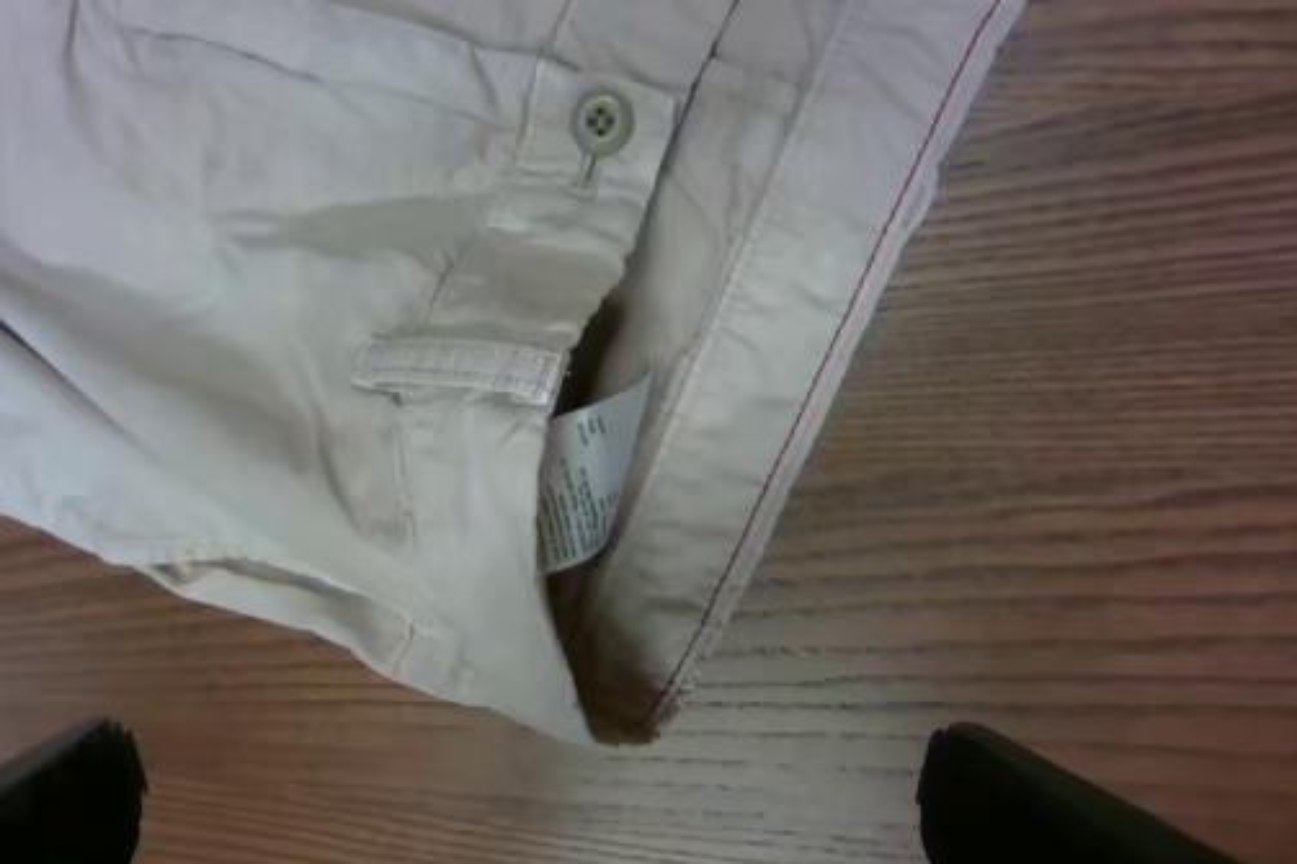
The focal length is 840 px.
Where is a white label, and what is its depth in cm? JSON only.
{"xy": [591, 434], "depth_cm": 20.3}
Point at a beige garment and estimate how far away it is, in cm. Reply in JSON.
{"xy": [171, 259], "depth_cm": 28.4}
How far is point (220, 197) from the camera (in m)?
0.276
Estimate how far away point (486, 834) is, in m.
0.280
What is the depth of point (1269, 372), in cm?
20.1
